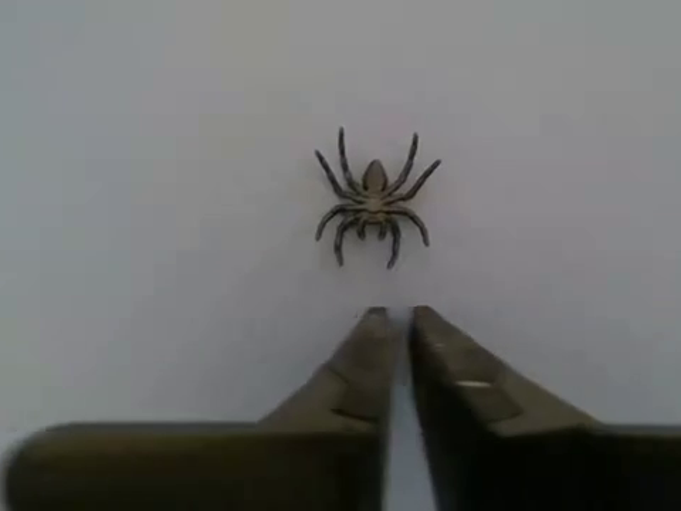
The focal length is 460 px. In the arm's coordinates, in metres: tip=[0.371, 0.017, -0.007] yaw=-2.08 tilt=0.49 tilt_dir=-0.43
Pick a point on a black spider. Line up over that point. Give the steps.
Black spider: at (375, 213)
Spot straight below the gripper: (399, 330)
Error right in the image ≈ -0.006 m
Error up in the image ≈ 0.027 m
Image right, in the arm's axes = (cos(yaw), sin(yaw)) = (cos(-2.08), sin(-2.08)) = (-0.487, -0.873)
Image up, in the arm's axes = (-sin(yaw), cos(yaw)) = (0.873, -0.487)
Move = error right × image right + error up × image up = -0.006 × (-0.487, -0.873) + 0.027 × (0.873, -0.487) = (0.026, -0.008) m
Goal = tip + move = (0.371, 0.017) + (0.026, -0.008) = (0.397, 0.009) m
Distance to move = √(0.026² + (-0.008)²) = 0.027 m
Already lined up (within 0.02 m)? 0.027 ≥ 0.02, so no
